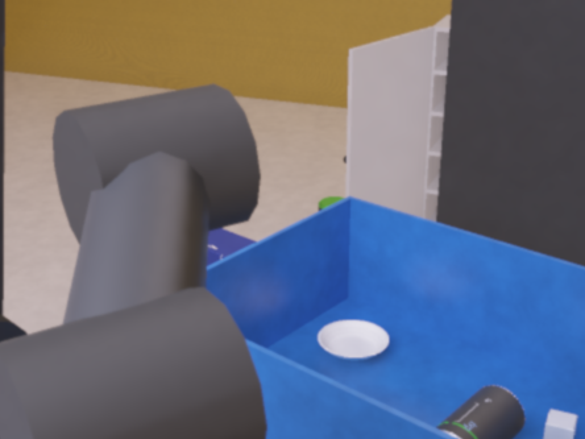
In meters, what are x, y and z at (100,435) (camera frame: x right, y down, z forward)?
(-0.074, 0.084, 0.341)

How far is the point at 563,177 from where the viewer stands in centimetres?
153.6

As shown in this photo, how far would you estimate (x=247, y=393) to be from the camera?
372 millimetres

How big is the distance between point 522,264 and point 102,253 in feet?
2.723

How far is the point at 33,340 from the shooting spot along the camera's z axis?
14.27 inches

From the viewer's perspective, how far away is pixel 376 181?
2895mm

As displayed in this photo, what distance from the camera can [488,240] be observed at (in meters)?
1.183

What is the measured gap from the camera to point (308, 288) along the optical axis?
4.241ft

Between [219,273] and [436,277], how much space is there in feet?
1.058

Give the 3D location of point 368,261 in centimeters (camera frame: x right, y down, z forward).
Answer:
(11.2, 6.3, 133.2)

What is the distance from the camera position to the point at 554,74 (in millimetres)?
1493

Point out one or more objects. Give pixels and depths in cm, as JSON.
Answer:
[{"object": "cube", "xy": [560, 430], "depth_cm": 104.1}, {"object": "bowl", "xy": [353, 339], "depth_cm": 126.5}]

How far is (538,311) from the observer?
3.831 feet
